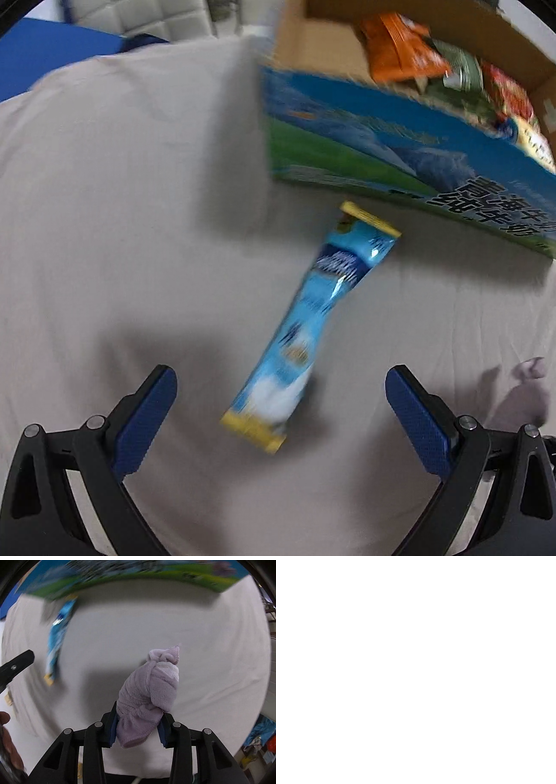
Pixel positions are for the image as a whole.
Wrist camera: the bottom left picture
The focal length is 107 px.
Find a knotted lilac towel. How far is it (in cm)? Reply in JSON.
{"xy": [151, 691], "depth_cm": 8.4}
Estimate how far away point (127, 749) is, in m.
0.175
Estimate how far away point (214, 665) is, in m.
0.124
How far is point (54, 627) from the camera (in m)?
0.140
